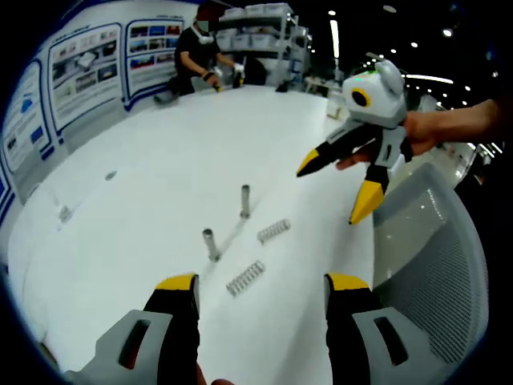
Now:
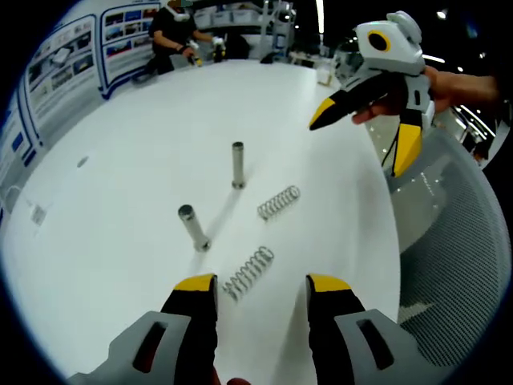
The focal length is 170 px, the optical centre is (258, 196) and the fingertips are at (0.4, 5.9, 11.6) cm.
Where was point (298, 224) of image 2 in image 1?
[286, 248]
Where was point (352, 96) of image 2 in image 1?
[335, 147]
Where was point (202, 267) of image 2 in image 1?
[213, 272]
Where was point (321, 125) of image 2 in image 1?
[306, 172]
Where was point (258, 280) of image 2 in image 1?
[252, 284]
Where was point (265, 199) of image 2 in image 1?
[264, 227]
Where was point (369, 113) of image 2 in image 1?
[351, 160]
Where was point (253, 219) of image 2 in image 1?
[253, 241]
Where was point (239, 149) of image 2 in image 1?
[246, 190]
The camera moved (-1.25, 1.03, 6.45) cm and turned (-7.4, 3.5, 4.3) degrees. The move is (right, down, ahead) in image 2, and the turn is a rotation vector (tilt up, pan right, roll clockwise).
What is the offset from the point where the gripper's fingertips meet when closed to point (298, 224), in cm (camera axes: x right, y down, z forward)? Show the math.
Same point in image 1: (286, 248)
Lens distortion: small
Corrected for the turn = (286, 248) rotated by (7.4, -3.5, -4.3) degrees = (278, 223)
Shift in x = 278 - 298 = -20 px
Pixels from centre = 278 - 258 = 20 px
Depth = (focal length * move right - pixels from centre * move ahead) / shift = (170 * (-1.25) - 20 * 6.45) / (-20) = (-212.5 - 129) / (-20) = -341.5 / (-20) = 17.1 cm
Right of the camera = (x - centre x) * depth / focal length = (298 - 258) * 17.1 / 170 = 4.0 cm
Down from the camera = (y - centre y) * depth / focal length = (224 - 196) * 17.1 / 170 = 2.8 cm
From the fingertips = (right, down, depth) - fingertips = (4.0, 2.8, 17.1) - (0.4, 5.9, 11.6) = (3.6, -3.1, 5.5) cm
Would the fingertips close on that exact spot? no
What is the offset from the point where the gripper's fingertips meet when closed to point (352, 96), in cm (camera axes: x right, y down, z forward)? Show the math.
Same point in image 1: (335, 147)
Lens distortion: too large to triangulate
Depth by eye ~ 15.4 cm
Right of the camera ~ 11.1 cm
Down from the camera ~ -11.8 cm
From the fingertips = (right, down, depth) - fingertips = (11.1, -11.8, 15.4) - (0.4, 5.9, 11.6) = (10.7, -17.7, 3.8) cm
Would the fingertips close on that exact spot? no
